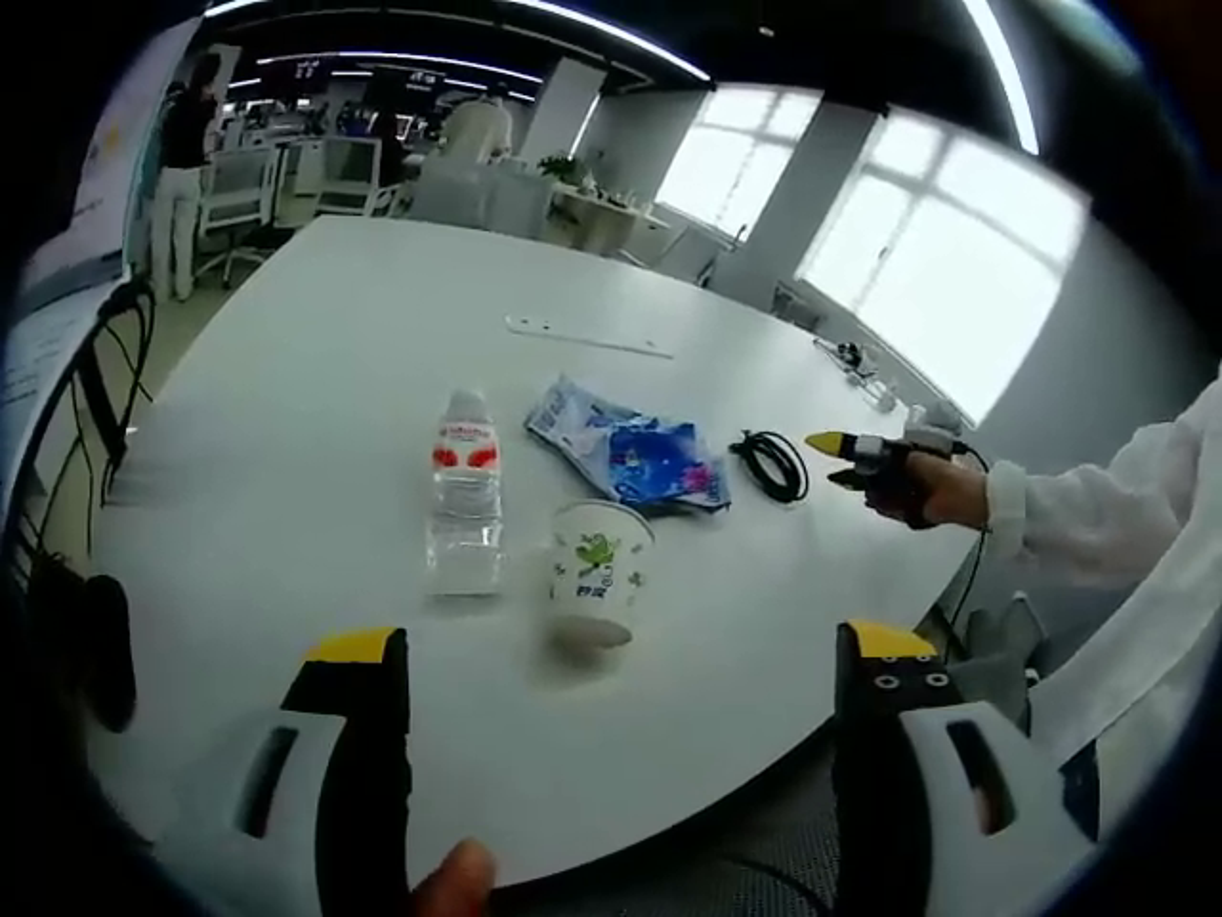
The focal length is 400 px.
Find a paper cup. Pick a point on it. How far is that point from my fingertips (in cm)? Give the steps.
Where the fingertips would meet: pixel (615, 610), depth ≈ 12.4 cm
Paper cup: pixel (602, 572), depth ≈ 23.0 cm
Ahead = object depth - fingertip depth = 23.0 - 12.4 = 10.6 cm
Right of the fingertips ≈ -0.9 cm
Down from the fingertips ≈ 1.8 cm
Total distance = √(ahead² + right² + down²) = √(10.6² + (-0.9)² + 1.8²) = 10.8 cm
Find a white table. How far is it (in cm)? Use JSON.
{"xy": [325, 383], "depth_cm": 31.4}
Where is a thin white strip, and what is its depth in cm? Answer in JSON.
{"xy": [589, 335], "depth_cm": 61.4}
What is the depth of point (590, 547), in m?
0.240
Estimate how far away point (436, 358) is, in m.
0.414
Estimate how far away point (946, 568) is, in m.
0.549
